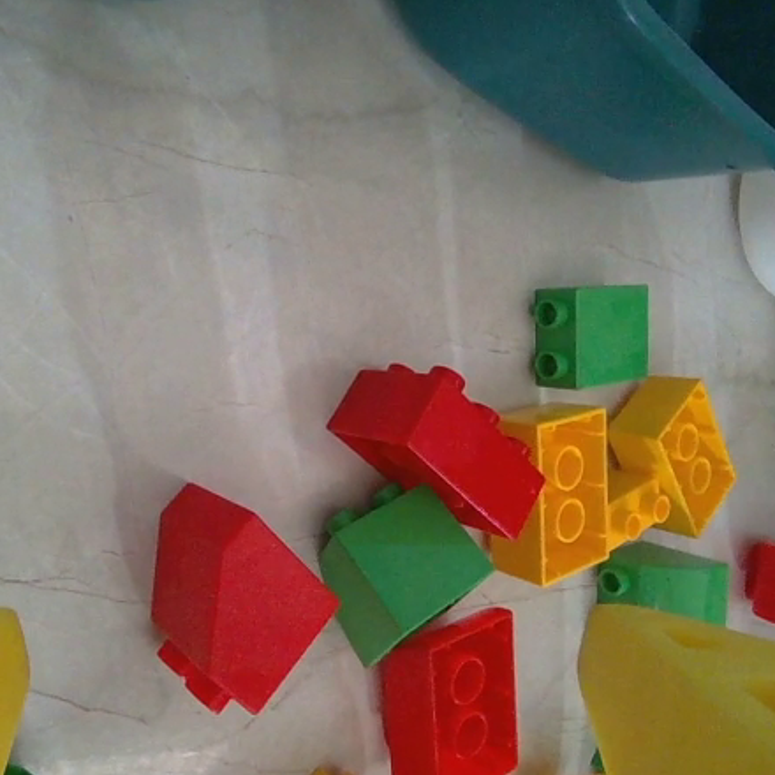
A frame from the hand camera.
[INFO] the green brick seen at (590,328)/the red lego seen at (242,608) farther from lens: the green brick
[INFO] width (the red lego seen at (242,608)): 39 mm
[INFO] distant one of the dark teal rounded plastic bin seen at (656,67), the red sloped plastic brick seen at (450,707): the red sloped plastic brick
